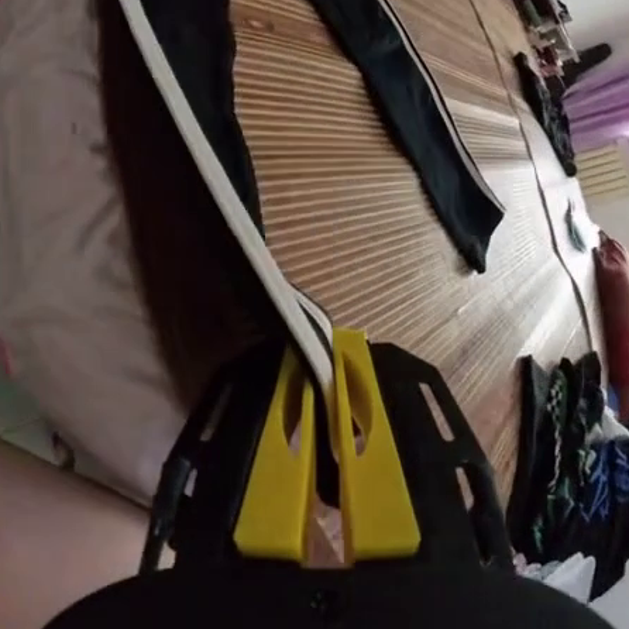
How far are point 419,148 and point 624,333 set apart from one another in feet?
5.752

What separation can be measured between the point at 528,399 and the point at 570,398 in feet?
0.898

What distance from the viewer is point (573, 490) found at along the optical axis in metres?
0.837

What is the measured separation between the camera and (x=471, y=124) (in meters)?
0.935

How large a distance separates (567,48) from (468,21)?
92.07 inches

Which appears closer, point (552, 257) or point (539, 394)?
point (539, 394)

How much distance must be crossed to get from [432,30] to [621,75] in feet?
15.097

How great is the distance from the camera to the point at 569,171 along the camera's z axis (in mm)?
1805

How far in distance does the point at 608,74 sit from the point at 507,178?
4470 millimetres

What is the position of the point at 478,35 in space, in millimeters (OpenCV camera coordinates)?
(597, -1001, 1156)

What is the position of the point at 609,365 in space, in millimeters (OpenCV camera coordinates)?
(1493, 283, 1695)

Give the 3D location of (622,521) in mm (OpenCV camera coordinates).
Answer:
(894, 622, 878)

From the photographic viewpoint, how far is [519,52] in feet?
4.883

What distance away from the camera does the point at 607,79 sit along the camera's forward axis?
3.461m

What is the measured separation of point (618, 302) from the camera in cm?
164.8

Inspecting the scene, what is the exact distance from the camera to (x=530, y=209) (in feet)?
3.881

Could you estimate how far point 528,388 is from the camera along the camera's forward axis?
2.785 feet

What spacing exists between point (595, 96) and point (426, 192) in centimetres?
496.7

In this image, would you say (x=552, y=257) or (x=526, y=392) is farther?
(x=552, y=257)

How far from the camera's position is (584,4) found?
2587 millimetres
